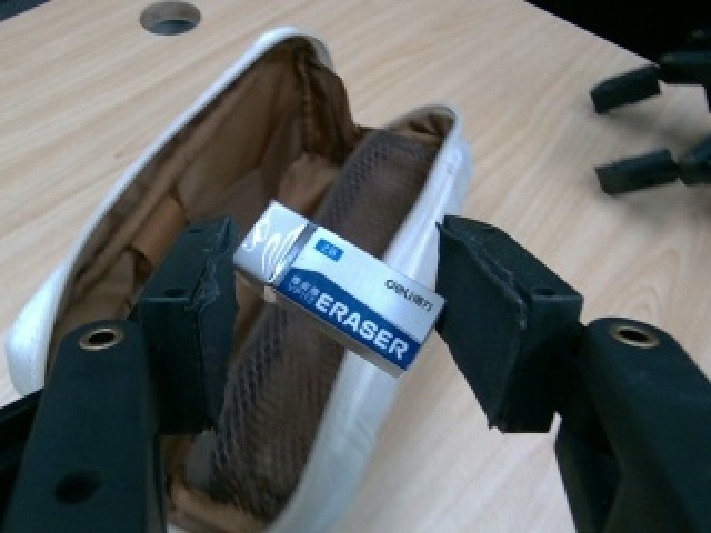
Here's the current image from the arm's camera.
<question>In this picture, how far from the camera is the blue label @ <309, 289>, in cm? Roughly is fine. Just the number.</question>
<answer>9</answer>
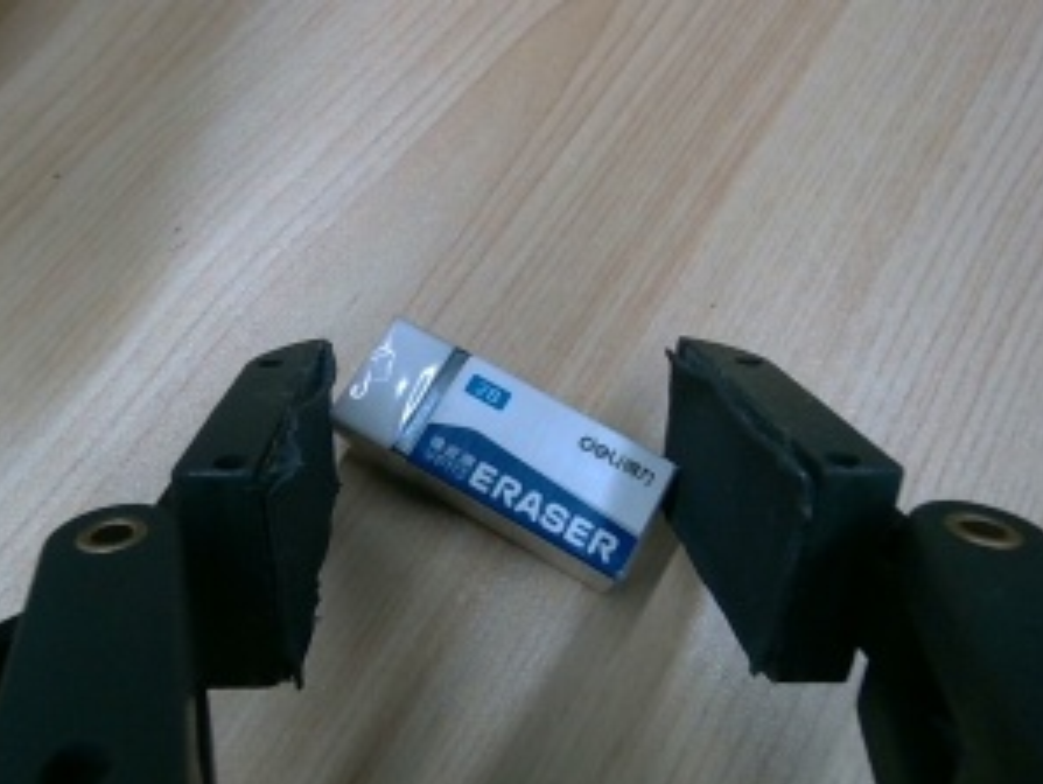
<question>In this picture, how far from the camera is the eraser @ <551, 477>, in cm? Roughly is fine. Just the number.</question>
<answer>10</answer>
